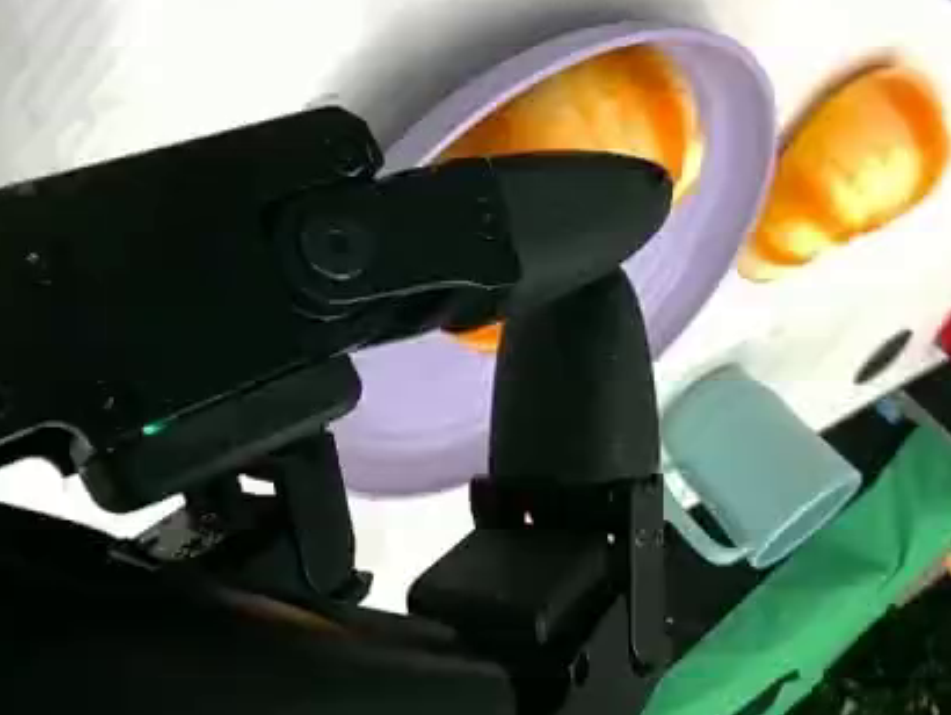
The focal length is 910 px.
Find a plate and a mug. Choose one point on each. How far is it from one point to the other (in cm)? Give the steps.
Plate: at (720, 156), depth ≈ 32.9 cm
Mug: at (764, 463), depth ≈ 49.2 cm
Difference in the image plane ≈ 12.5 cm
Depth difference = 49.2 - 32.9 = 16.3 cm
Total distance = sqrt(difference in the image plane^2 + depth difference^2) = sqrt(12.5^2 + 16.3^2) = 20.5 cm
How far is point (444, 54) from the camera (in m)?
0.240
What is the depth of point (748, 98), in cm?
29.9
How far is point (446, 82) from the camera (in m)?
0.247
